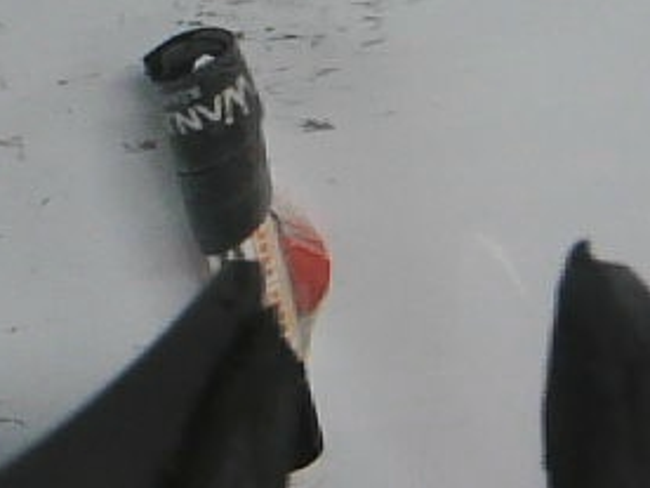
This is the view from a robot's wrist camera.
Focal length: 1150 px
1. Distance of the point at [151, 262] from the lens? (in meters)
0.288 meters.
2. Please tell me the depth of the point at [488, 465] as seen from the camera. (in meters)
0.351 meters.
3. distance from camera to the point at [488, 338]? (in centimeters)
31.4 centimeters.
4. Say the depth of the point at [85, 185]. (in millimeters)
275 millimeters.
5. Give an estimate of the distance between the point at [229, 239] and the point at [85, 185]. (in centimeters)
4.3 centimeters.
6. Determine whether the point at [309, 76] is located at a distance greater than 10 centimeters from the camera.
Yes.
